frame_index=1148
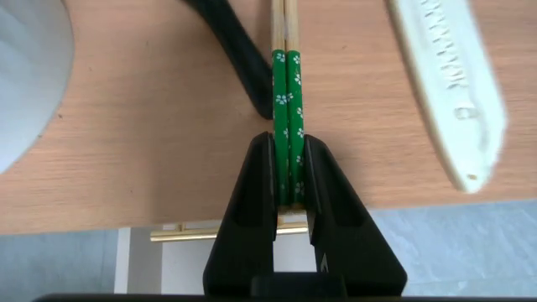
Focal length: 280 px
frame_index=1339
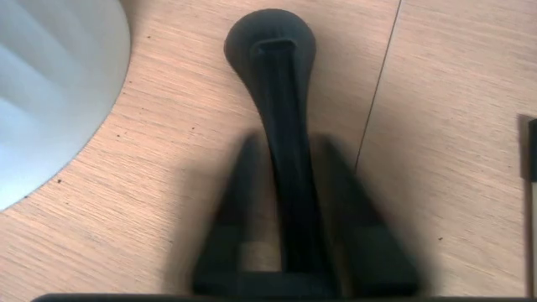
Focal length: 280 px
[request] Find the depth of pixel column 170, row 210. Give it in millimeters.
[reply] 119
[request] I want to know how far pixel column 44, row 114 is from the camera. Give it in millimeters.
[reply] 104
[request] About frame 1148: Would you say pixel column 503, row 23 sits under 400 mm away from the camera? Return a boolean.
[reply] True
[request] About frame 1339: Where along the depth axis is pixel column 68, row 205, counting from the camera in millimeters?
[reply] 119
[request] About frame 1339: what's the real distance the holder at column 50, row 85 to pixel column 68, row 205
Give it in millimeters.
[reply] 51
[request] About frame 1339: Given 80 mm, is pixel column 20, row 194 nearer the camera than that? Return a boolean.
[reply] False
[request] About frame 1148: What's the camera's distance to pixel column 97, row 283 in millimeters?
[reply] 818
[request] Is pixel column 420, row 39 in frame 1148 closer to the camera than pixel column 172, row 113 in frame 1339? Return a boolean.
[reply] False
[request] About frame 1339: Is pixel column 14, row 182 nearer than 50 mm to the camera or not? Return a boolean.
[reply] False
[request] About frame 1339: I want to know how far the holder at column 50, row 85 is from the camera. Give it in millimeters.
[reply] 103
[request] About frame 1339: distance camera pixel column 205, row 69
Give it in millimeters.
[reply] 139
